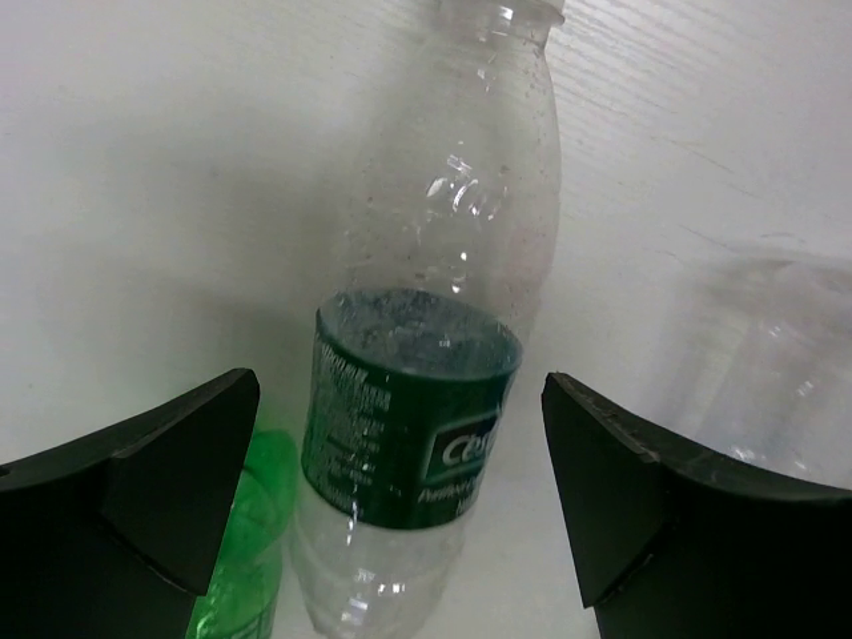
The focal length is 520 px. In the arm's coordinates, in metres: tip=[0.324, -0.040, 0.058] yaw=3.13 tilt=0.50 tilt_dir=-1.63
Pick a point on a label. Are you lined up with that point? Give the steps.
Label: at (397, 439)
Where the gripper would land: (397, 383)
Error right in the picture ≈ 0.000 m
Error up in the picture ≈ -0.010 m
Picture right, in the arm's axes = (cos(yaw), sin(yaw)) = (cos(3.13), sin(3.13)) = (-1.000, 0.012)
Picture up, in the arm's axes = (-sin(yaw), cos(yaw)) = (-0.012, -1.000)
Move = error right * picture right + error up * picture up = 0.000 * (-1.000, 0.012) + (-0.010) * (-0.012, -1.000) = (0.000, 0.010) m
Goal = tip + move = (0.324, -0.040) + (0.000, 0.010) = (0.324, -0.030) m
Distance to move = sqrt(0.000^2 + 0.010^2) = 0.010 m
Lined up (within 0.02 m)? 0.010 < 0.02, so yes
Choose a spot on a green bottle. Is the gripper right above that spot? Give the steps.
Green bottle: at (237, 606)
Where the gripper would land: (397, 383)
Error right in the picture ≈ -0.057 m
Error up in the picture ≈ -0.088 m
Picture right, in the arm's axes = (cos(yaw), sin(yaw)) = (cos(3.13), sin(3.13)) = (-1.000, 0.012)
Picture up, in the arm's axes = (-sin(yaw), cos(yaw)) = (-0.012, -1.000)
Move = error right * picture right + error up * picture up = -0.057 * (-1.000, 0.012) + (-0.088) * (-0.012, -1.000) = (0.058, 0.087) m
Goal = tip + move = (0.324, -0.040) + (0.058, 0.087) = (0.382, 0.047) m
Distance to move = sqrt(0.058^2 + 0.087^2) = 0.105 m
Lined up (within 0.02 m)? 0.105 >= 0.02, so no
